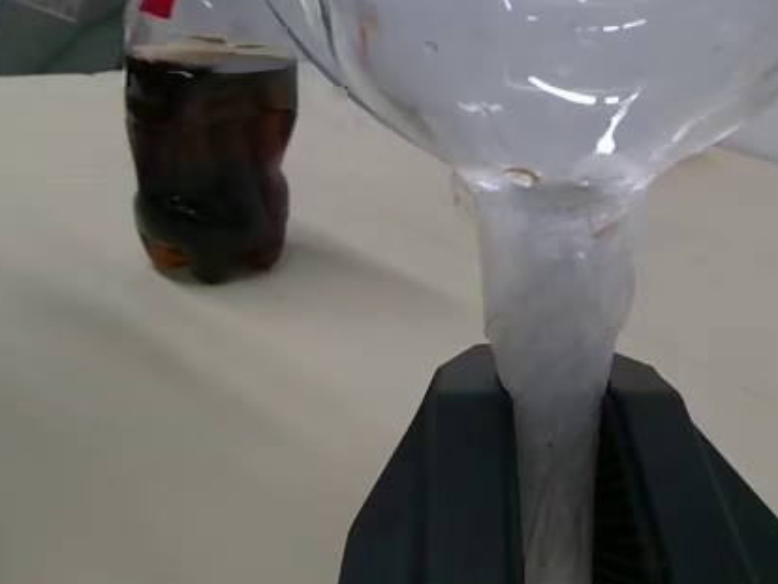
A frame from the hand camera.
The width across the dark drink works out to 5.9 cm.
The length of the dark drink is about 9.7 cm.
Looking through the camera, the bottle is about 28.1 cm away.
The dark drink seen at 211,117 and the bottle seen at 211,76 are 1.6 cm apart.
